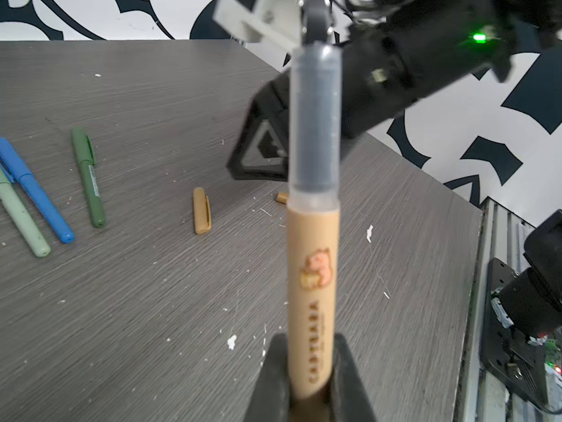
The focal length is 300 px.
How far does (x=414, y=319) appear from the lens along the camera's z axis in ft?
1.132

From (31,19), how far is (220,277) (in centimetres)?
50.9

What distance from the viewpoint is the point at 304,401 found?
7.6cm

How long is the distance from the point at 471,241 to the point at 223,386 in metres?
0.442

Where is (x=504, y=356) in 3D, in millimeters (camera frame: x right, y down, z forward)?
(252, 151, 333)

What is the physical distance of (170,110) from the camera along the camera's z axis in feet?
1.526

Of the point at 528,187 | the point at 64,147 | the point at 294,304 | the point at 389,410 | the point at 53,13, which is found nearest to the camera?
the point at 294,304

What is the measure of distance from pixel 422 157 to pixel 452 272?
1.076ft

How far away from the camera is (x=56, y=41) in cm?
49.1

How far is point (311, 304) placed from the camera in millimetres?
68

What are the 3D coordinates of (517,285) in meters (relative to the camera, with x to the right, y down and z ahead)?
(0.295, 0.086, 0.361)

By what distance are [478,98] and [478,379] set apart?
48.2 cm

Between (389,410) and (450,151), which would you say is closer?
(389,410)

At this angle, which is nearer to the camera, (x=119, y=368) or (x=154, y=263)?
(x=119, y=368)

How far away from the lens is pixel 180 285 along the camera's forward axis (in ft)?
0.945

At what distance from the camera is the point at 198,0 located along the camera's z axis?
66.9cm

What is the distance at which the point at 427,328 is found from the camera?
341 mm

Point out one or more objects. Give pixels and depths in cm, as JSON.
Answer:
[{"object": "slim tan pen", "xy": [313, 259], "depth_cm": 6.4}]
